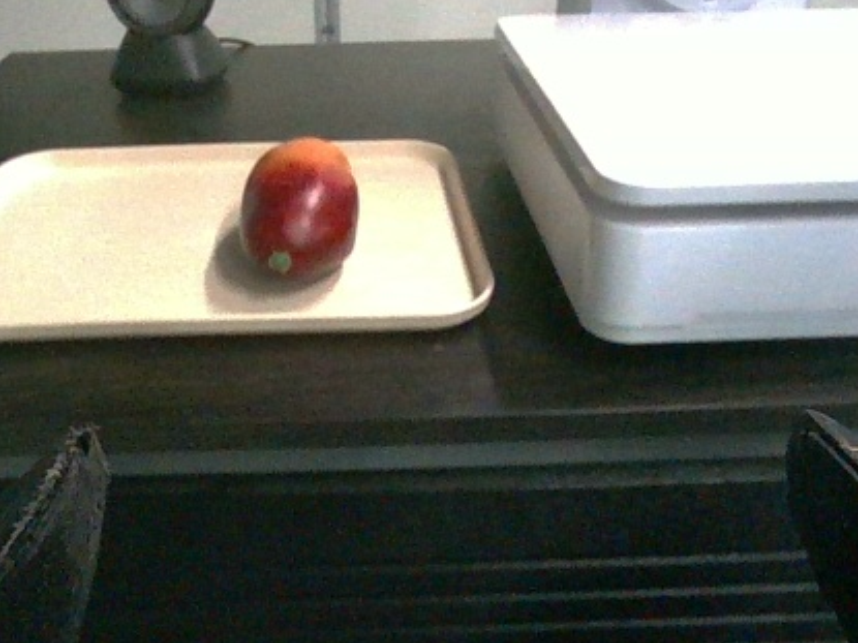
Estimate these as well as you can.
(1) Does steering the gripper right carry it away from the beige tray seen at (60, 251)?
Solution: yes
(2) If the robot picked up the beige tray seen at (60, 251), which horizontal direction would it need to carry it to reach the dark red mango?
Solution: right
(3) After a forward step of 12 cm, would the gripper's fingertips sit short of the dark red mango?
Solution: yes
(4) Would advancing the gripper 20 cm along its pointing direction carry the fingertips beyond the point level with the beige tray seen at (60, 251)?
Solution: no
